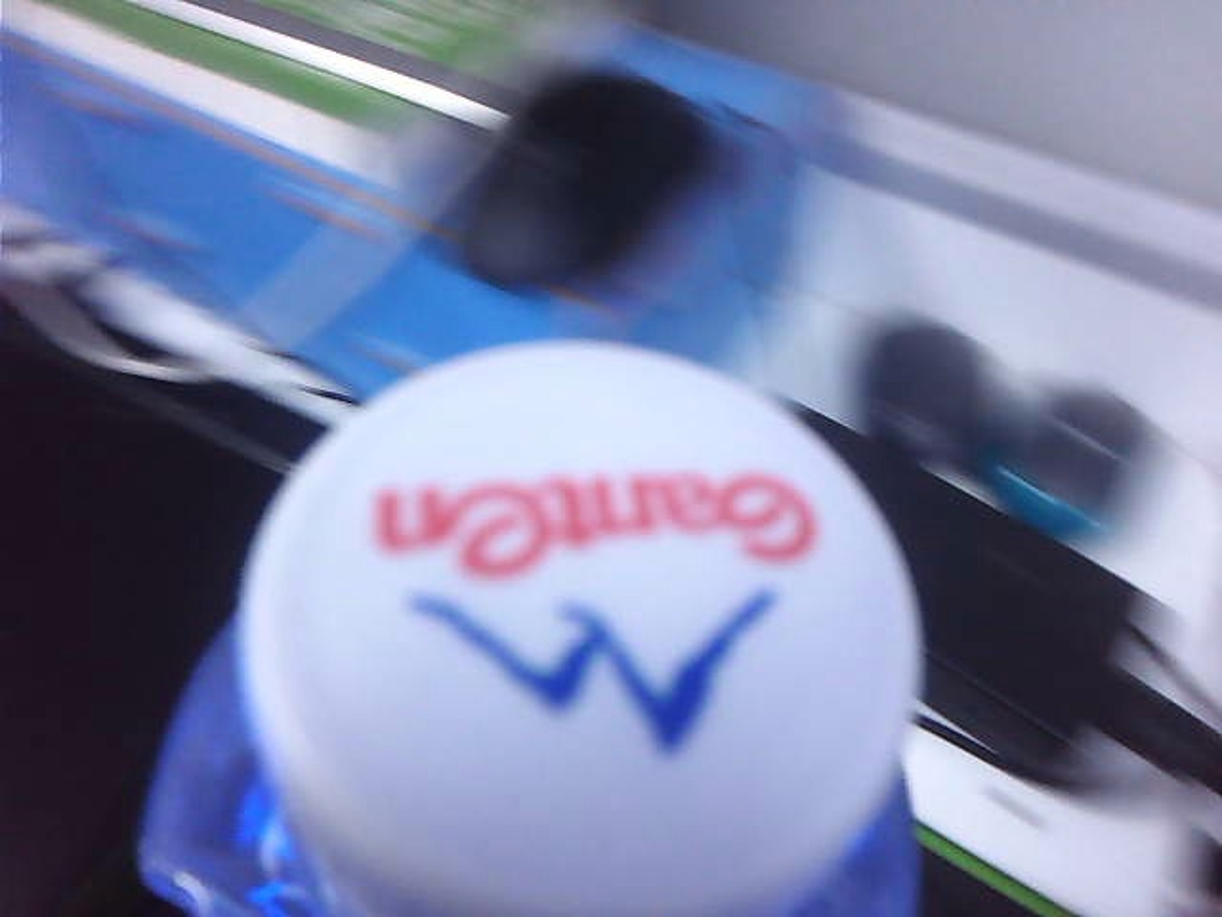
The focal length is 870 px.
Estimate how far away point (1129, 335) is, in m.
0.394
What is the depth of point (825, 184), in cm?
40.1
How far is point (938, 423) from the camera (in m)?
0.377
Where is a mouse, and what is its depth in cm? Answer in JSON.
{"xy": [587, 167], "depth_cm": 28.7}
